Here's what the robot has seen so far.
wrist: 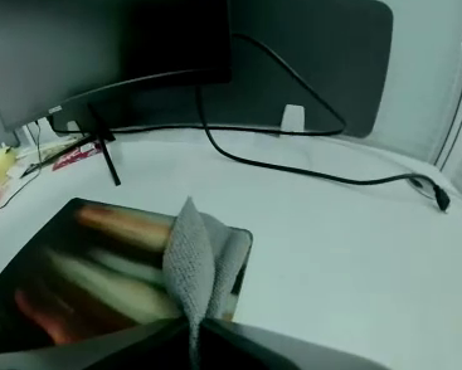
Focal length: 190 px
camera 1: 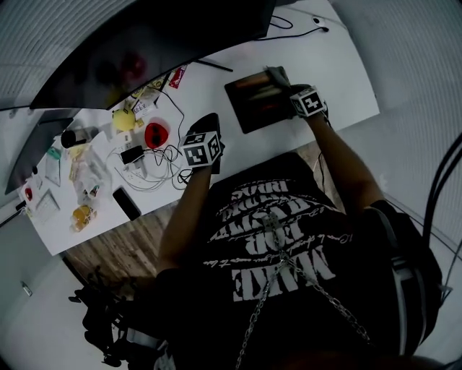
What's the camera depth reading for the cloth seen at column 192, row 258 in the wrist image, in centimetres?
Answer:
11.7 cm.
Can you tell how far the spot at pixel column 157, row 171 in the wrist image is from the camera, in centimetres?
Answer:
It's about 25.8 cm away.
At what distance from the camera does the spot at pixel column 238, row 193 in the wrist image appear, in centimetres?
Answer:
Approximately 21.4 cm.
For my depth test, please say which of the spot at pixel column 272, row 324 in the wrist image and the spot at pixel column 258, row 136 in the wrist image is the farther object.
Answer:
The more distant is the spot at pixel column 258, row 136 in the wrist image.
